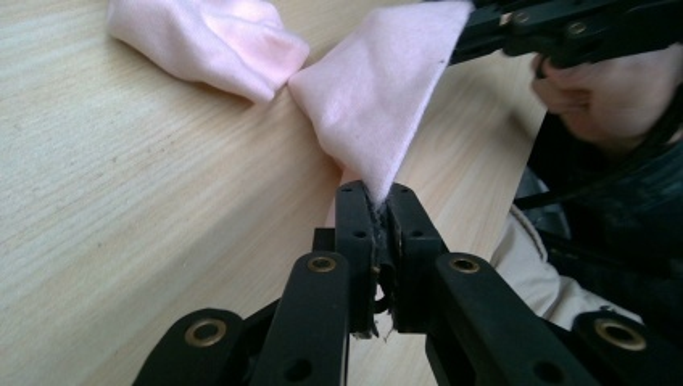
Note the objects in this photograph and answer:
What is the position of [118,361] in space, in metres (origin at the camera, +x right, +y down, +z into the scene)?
(-0.063, 0.047, 0.098)

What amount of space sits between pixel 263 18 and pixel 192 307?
0.442 ft

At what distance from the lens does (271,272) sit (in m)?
0.130

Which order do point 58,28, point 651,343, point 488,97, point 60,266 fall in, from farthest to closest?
1. point 488,97
2. point 58,28
3. point 60,266
4. point 651,343

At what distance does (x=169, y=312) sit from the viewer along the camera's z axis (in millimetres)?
108

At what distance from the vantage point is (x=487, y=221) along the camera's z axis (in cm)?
21.3

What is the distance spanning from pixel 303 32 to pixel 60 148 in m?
0.126

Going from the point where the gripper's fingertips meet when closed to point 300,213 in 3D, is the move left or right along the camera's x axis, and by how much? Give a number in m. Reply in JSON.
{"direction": "left", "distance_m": 0.027}

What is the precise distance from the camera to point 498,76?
296 mm

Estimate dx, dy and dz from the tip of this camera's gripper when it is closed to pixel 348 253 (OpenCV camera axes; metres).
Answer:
(-0.008, 0.005, -0.038)

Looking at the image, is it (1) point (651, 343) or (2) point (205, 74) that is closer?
(1) point (651, 343)

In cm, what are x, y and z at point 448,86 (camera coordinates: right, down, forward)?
(7.5, -7.6, 24.6)

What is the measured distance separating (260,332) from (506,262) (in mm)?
238

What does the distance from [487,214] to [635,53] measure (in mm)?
105

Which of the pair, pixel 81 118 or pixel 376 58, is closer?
pixel 81 118

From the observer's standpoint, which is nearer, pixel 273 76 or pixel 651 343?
pixel 651 343

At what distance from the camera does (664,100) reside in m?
0.180

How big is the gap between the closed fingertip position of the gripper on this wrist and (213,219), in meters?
0.057

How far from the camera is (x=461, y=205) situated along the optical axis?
0.205 m

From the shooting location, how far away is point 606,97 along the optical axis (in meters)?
0.184

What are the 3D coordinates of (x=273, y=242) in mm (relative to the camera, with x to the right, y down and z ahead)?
(-26, 19, 135)

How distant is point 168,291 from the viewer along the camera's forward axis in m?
0.110

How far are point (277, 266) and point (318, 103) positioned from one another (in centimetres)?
6.5

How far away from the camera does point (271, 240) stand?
135mm

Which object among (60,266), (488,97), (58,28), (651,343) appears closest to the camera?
(651,343)

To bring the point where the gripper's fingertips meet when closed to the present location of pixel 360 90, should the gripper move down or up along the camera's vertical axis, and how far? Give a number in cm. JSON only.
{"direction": "up", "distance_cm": 4.3}

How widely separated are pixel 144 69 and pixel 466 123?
19.4 cm
